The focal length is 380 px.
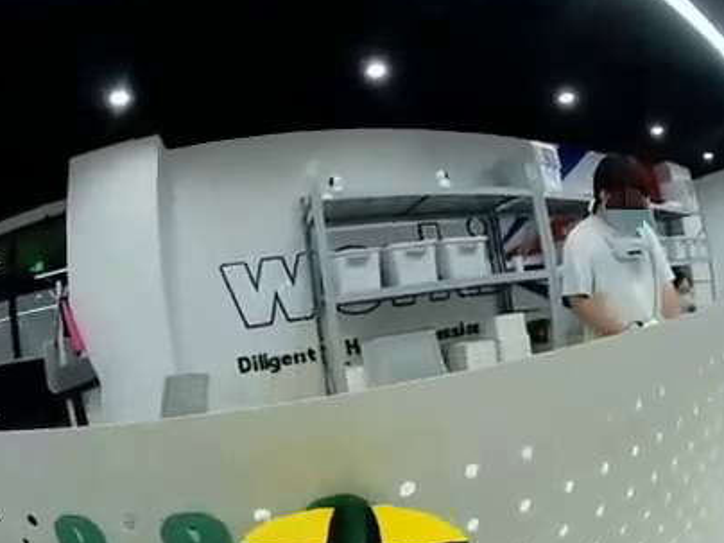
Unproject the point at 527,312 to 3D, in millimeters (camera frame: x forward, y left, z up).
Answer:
(2823, -1331, -294)

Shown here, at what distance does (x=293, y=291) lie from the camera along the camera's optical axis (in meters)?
2.55

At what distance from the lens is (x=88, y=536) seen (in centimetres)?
8.7

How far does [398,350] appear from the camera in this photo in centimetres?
211.4

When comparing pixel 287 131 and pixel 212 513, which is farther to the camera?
pixel 287 131

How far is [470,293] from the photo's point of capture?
278.5 cm

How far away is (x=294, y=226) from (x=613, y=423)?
8.479 feet

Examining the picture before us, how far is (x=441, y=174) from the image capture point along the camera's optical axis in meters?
2.26

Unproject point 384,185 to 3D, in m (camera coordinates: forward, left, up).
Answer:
(2.834, -0.172, 0.657)

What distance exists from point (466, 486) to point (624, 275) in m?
1.46

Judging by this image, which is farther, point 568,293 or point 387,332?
point 387,332

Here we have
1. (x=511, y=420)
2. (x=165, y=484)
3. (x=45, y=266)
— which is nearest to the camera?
(x=165, y=484)

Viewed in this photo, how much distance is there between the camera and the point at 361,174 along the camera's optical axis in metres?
2.81

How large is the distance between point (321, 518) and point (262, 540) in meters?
0.02

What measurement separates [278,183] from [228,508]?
271.2 cm

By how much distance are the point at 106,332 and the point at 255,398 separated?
1105 millimetres

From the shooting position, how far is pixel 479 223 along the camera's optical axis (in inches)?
116.12

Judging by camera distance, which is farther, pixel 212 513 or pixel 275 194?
pixel 275 194

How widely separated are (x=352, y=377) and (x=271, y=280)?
91.5 cm

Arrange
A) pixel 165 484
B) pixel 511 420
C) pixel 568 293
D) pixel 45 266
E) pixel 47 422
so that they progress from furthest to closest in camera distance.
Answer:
pixel 45 266 → pixel 47 422 → pixel 568 293 → pixel 511 420 → pixel 165 484

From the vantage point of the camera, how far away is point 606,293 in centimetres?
123.0

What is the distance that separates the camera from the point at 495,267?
2.89 metres

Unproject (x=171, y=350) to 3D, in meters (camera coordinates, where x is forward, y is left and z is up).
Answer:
(2.064, 1.165, -0.451)
